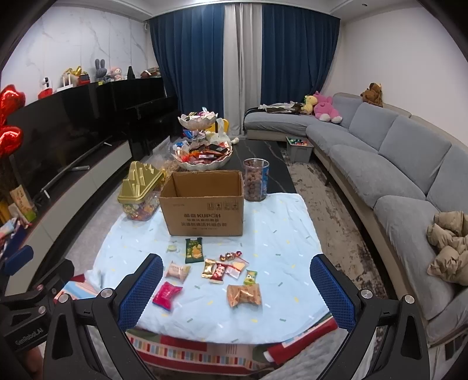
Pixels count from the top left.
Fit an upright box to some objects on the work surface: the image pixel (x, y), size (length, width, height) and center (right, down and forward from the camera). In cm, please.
brown snack packet: [236, 294]; [7.6, 5.1, 4.0]; [2.2, 23.8, 35.7] cm
small red candy packet: [217, 277]; [5.6, 2.8, 1.6]; [-3.8, 21.0, 42.3] cm

